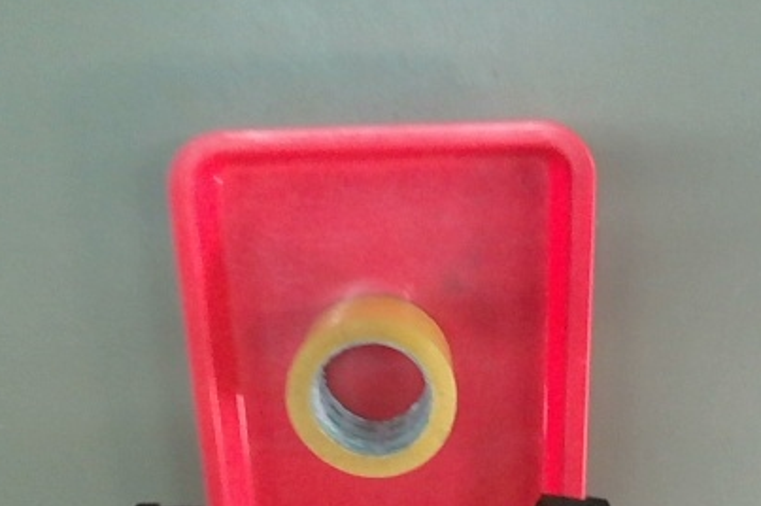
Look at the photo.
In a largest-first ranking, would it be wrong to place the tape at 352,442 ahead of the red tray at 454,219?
Yes.

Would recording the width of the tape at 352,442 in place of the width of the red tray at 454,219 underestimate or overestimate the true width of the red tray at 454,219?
Underestimate.

